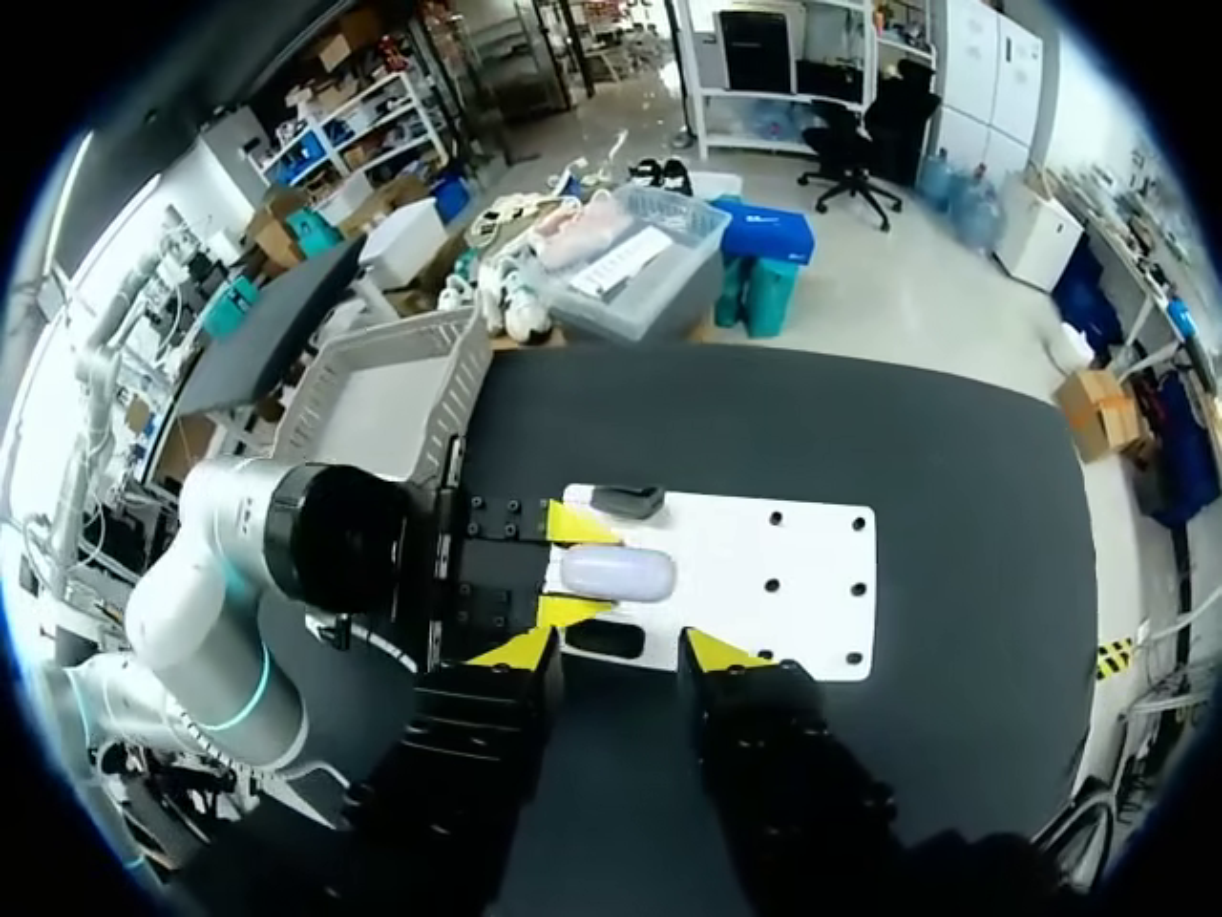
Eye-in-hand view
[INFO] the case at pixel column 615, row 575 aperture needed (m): 0.02
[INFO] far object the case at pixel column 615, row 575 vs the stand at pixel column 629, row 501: stand
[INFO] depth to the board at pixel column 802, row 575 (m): 0.32
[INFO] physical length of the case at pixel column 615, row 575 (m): 0.05
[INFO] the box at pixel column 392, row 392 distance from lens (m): 0.53
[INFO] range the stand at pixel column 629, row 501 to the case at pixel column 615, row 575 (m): 0.19
